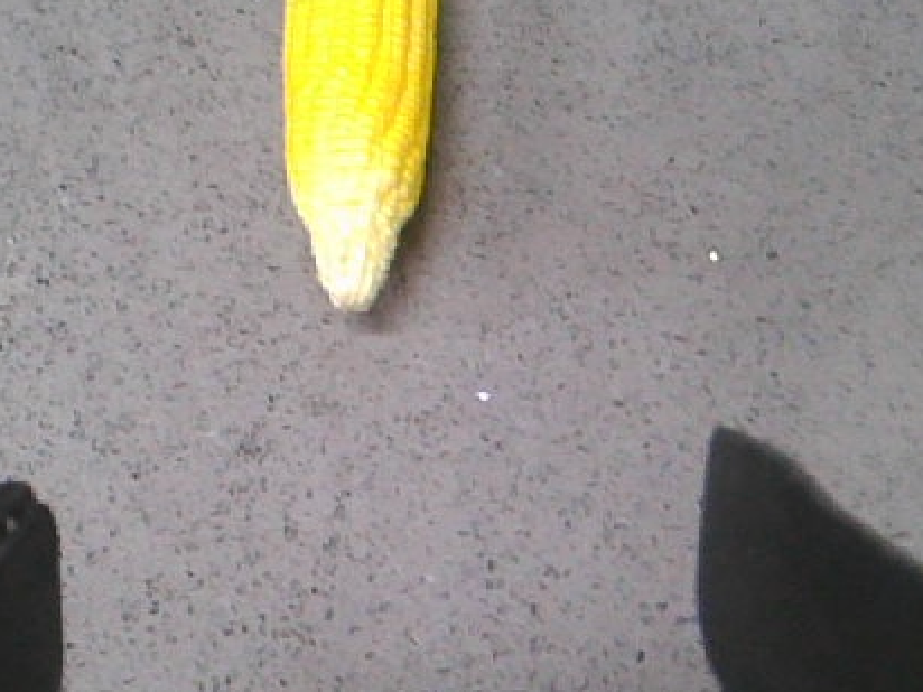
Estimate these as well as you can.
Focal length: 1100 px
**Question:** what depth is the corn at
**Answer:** 33.5 centimetres

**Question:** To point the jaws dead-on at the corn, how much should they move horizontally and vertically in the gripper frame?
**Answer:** 0.6 centimetres to the left, then 1.3 centimetres up

